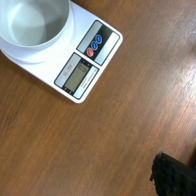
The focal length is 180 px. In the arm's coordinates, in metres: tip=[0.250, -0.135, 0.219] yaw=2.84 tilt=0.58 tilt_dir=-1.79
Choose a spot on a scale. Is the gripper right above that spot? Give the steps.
Scale: pixel (78, 60)
Spot straight below the gripper: (78, 132)
Error right in the picture ~ -0.001 m
Error up in the picture ~ 0.128 m
Picture right, in the arm's axes = (cos(yaw), sin(yaw)) = (cos(2.84), sin(2.84)) = (-0.955, 0.297)
Picture up, in the arm's axes = (-sin(yaw), cos(yaw)) = (-0.297, -0.955)
Move = error right * picture right + error up * picture up = -0.001 * (-0.955, 0.297) + 0.128 * (-0.297, -0.955) = (-0.037, -0.123) m
Goal = tip + move = (0.250, -0.135) + (-0.037, -0.123) = (0.213, -0.258) m
Distance to move = sqrt((-0.037)**2 + (-0.123)**2) = 0.128 m
Lined up (within 0.02 m)? 0.128 >= 0.02, so no
